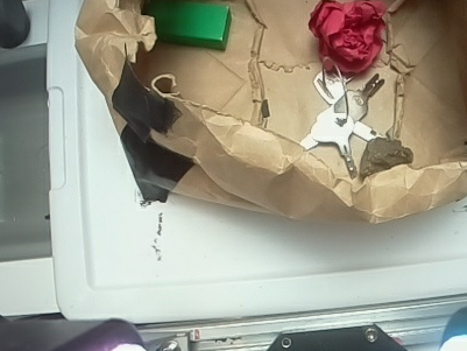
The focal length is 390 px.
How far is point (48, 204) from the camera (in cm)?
30.5
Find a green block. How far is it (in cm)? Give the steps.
Location: (189, 23)
Endpoints: (183, 45), (189, 2)
Apparent size = sqrt((189 - 183)**2 + (45 - 2)**2) = 43 px
Physical size ~ 3.4 cm
Distance from the camera = focal length * physical size / apparent size = 390 * 3.4 / 43 = 30.8 cm
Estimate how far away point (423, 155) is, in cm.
29.5
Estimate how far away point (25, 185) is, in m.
0.308
